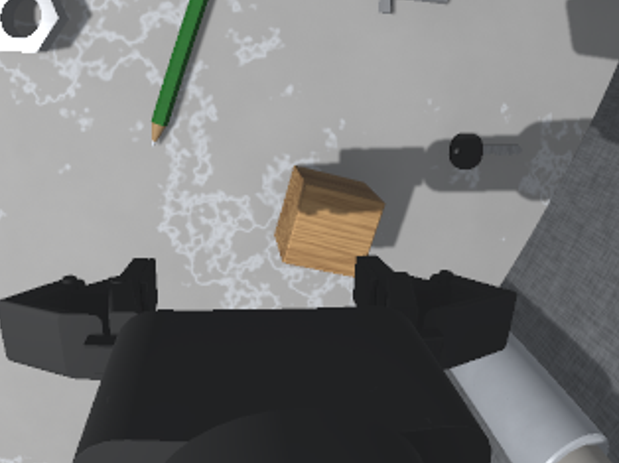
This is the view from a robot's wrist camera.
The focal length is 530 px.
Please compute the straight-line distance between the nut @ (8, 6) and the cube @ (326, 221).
Estimated: 21.1 cm.
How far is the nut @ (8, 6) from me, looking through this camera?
I'd say 23.5 cm.
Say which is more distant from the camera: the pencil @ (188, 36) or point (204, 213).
The farther one is point (204, 213).
